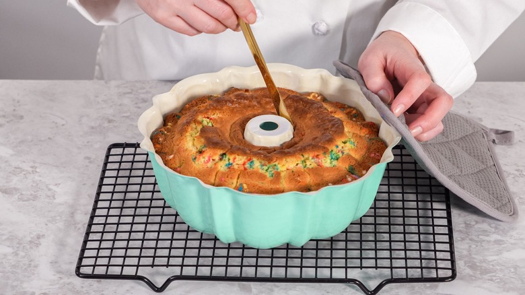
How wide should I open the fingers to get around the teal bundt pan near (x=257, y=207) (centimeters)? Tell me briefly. It measures about 22.5 centimeters.
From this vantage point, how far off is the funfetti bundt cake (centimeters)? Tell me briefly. Roughly 86.5 centimeters.
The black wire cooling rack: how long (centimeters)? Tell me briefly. I'd say 36.1 centimeters.
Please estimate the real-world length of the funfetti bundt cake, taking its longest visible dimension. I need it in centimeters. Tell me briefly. Looks like 22.8 centimeters.
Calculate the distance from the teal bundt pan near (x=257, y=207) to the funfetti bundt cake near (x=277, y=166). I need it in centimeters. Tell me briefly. It's about 5.4 centimeters.
